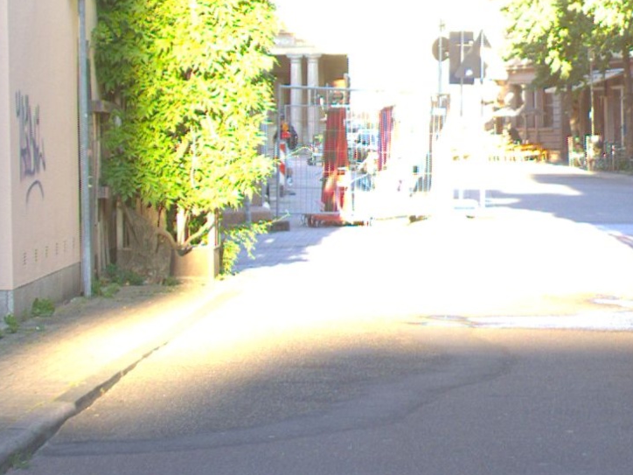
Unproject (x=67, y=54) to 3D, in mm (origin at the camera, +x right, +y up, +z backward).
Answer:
(-1922, 1403, -23230)

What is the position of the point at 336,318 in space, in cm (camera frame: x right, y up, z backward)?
(15, -61, -2252)

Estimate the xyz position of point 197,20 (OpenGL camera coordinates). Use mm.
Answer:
(-1083, 1953, -27208)

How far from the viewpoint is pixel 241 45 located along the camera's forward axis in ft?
88.5

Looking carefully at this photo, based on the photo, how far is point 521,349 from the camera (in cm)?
2011

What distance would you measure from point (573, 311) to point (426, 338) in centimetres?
353

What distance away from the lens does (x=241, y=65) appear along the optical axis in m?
27.0

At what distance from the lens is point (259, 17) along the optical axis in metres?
27.2

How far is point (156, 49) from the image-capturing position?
27054mm

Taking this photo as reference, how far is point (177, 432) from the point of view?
1485 centimetres

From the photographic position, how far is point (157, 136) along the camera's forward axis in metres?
27.1

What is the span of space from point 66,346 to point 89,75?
214 inches

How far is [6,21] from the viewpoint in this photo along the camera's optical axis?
21.5 meters

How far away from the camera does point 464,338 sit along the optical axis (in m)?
21.0

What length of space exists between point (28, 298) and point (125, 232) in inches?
211

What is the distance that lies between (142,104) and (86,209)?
11.7ft
